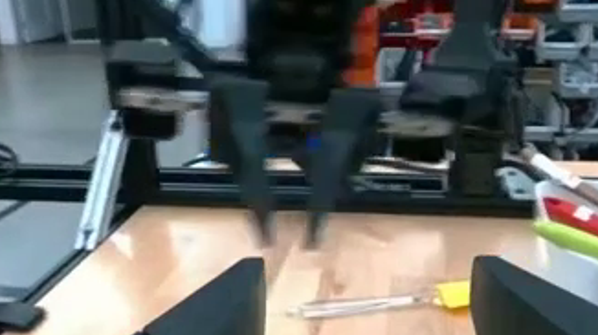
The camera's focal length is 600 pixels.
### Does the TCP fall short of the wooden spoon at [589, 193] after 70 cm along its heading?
nope

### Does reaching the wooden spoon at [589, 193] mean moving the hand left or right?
right

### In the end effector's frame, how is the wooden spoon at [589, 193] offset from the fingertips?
right by 20.0 cm / down by 11.1 cm / forward by 31.9 cm

